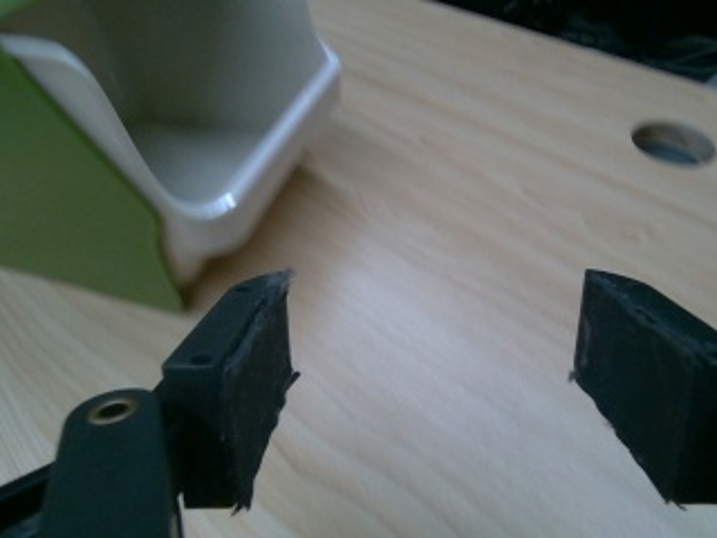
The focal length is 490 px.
Query: I want the one farther from the camera, the spot at column 565, row 301 or the spot at column 227, row 323.
Result: The spot at column 565, row 301
Query: I want to know how far the spot at column 193, row 68 is from the spot at column 565, row 301.
Result: Approximately 9.4in
Query: need distance the spot at column 464, row 411 to the spot at column 227, row 323
Result: Approximately 5.2in
Query: In this photo, does the spot at column 193, row 68 lie less than 4.6in from the point the shot was taken from? Yes or no?
Result: No
Query: How far is the spot at column 516, row 292 from where the picture was taken?
Result: Approximately 8.8in
Query: Estimate the distance from the camera to the spot at column 269, row 153.
Result: Approximately 8.1in
Query: Depth comparison between the spot at column 464, row 411 and the spot at column 682, row 36: which is farther?
Result: The spot at column 682, row 36
